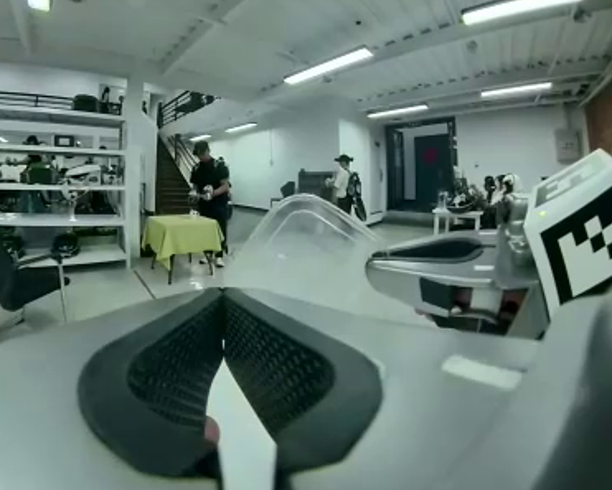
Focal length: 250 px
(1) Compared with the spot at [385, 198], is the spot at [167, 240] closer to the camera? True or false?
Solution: True.
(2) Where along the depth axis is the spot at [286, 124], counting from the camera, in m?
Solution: 5.28
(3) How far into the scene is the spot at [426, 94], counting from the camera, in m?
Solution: 4.33
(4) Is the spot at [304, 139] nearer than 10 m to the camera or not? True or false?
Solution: True.
